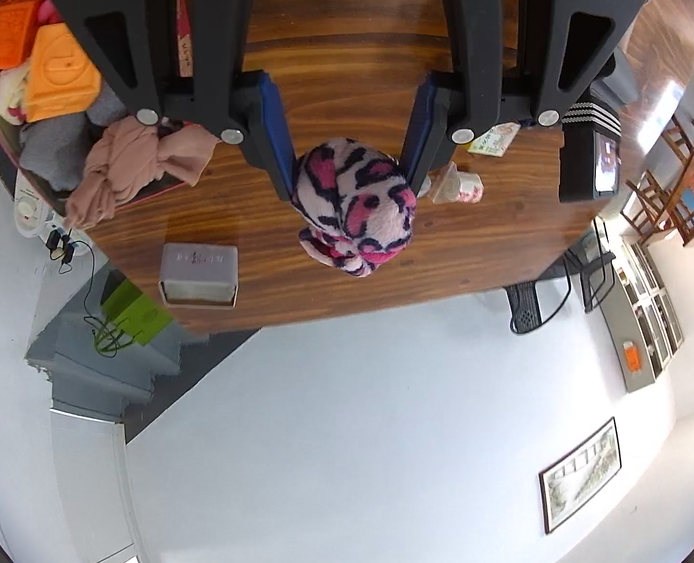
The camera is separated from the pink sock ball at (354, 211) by 10 centimeters.
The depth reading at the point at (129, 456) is 124 centimeters.
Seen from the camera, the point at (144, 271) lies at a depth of 39 centimeters.
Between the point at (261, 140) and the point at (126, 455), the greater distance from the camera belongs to the point at (126, 455).
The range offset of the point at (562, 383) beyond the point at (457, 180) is 162 centimeters.
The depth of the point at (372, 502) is 140 centimeters.
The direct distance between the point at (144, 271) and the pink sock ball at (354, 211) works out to 43 centimeters.
